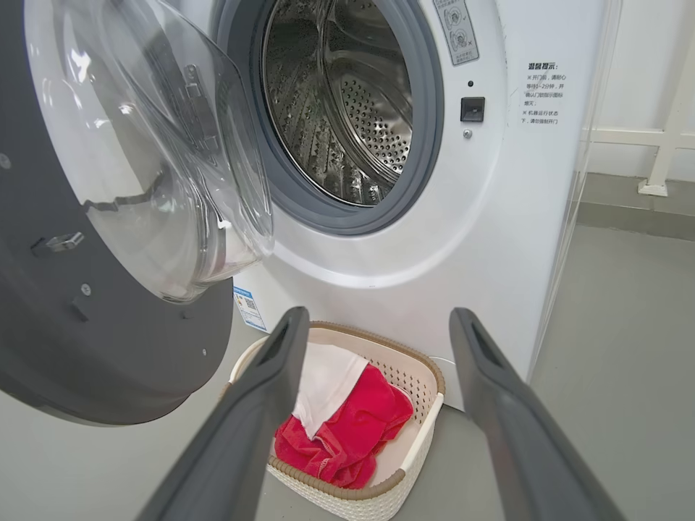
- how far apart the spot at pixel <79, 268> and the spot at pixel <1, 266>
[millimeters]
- 43 mm
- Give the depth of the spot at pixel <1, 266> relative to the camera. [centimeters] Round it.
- 16 cm
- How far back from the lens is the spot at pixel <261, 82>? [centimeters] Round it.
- 52 cm
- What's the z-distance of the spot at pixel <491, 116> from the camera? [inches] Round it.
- 12 in
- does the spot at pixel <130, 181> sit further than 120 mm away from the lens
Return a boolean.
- True
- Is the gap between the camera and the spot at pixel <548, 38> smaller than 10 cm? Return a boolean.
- False
